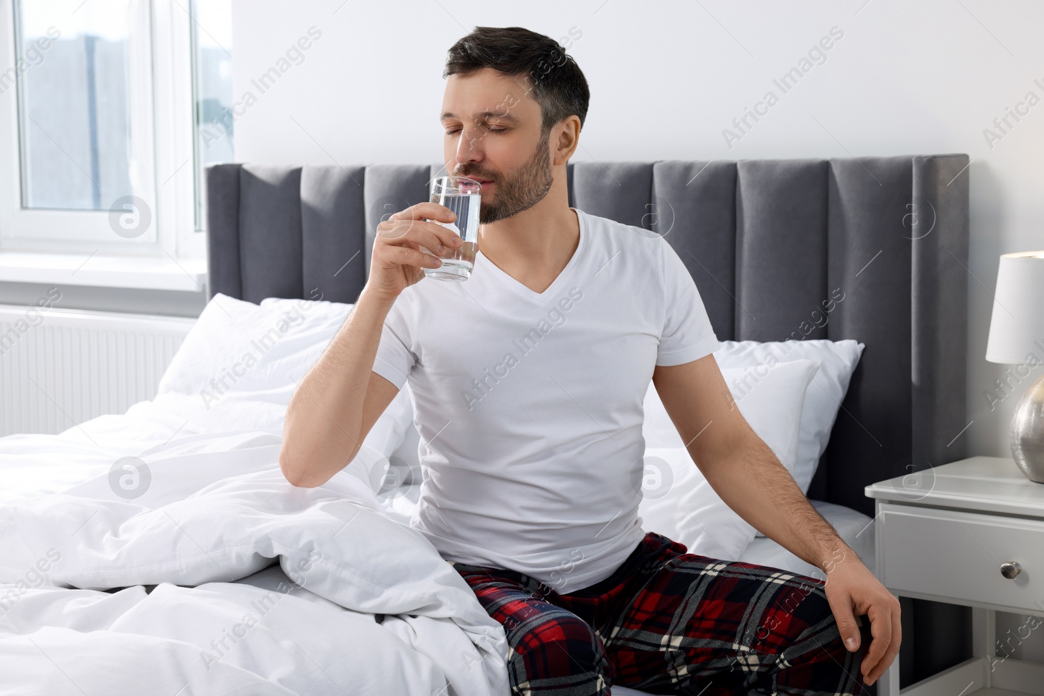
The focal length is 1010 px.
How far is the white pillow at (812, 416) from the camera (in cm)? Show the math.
Edge pixels: (804, 339), (804, 493)
Physical span: about 29.5 cm
Apparent span = 493 - 339 = 154 px
Depth = focal length * physical span / apparent span = 1010 * 29.5 / 154 = 193.5 cm
